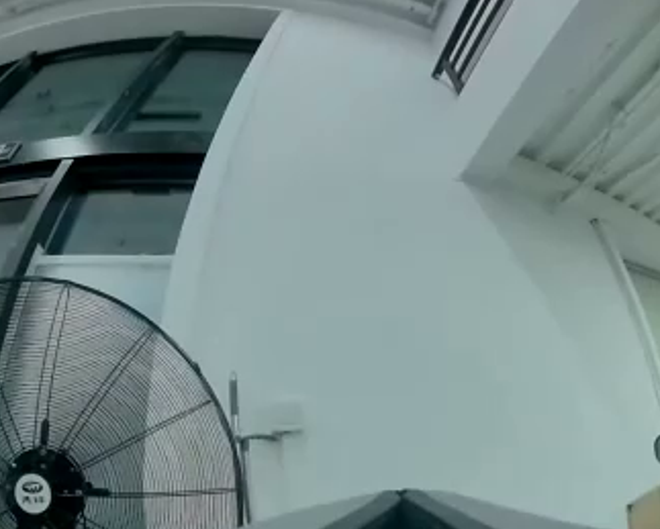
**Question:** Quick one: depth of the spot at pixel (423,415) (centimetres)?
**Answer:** 80.8

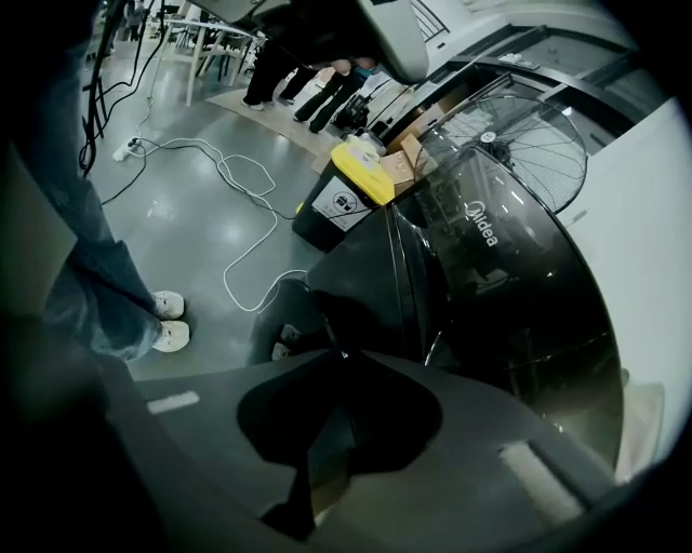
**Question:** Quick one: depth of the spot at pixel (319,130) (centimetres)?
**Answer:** 167.2

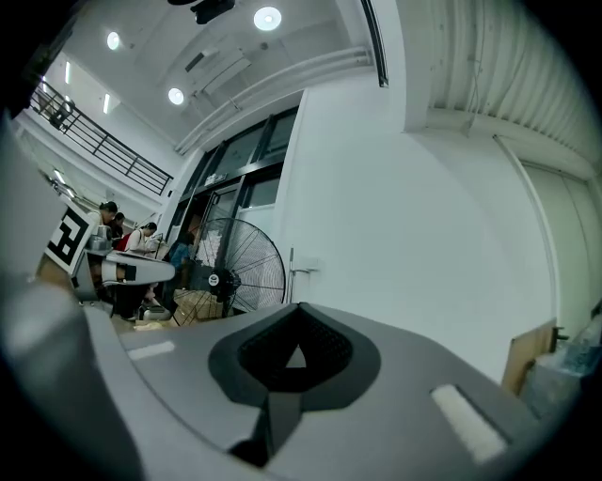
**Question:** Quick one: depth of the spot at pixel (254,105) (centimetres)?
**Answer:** 252.5

